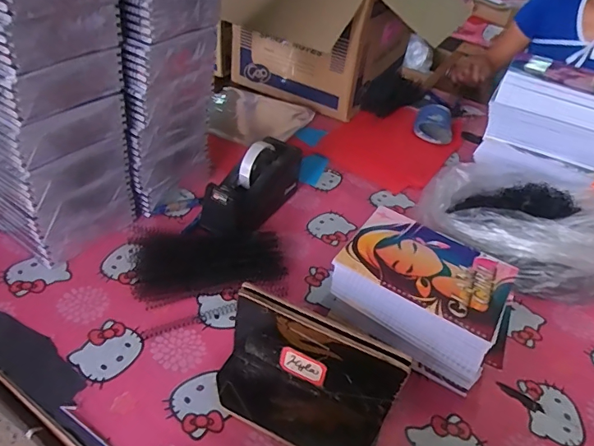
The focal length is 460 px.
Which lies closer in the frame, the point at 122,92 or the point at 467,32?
the point at 122,92

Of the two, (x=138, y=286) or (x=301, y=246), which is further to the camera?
(x=301, y=246)

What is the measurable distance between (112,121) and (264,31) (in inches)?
23.45

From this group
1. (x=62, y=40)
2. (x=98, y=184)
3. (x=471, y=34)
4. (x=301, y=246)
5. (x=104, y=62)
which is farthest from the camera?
(x=471, y=34)

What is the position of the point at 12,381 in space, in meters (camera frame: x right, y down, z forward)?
(-0.340, 0.189, 0.543)

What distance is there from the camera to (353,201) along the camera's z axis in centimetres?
89.3

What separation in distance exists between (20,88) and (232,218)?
13.06 inches

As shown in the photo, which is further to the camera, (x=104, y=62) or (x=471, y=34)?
(x=471, y=34)

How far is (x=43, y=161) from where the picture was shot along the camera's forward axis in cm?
57.7

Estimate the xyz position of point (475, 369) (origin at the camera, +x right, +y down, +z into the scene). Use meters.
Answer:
(0.206, 0.170, 0.541)

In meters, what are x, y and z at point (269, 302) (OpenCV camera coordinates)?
(-0.030, 0.087, 0.503)

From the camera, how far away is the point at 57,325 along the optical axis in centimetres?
59.5

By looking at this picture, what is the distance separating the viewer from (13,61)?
49.2cm

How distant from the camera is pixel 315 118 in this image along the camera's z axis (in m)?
1.136

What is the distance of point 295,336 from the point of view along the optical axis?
1.657 ft

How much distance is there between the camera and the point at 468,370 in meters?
0.540

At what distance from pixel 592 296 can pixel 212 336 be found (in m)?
0.585

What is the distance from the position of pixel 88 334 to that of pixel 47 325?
58 millimetres

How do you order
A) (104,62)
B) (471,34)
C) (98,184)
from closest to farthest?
1. (104,62)
2. (98,184)
3. (471,34)

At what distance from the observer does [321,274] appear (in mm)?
725

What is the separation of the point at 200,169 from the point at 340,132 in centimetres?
38.9

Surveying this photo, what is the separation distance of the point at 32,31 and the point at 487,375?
0.684m

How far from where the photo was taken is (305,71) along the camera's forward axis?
1137 mm
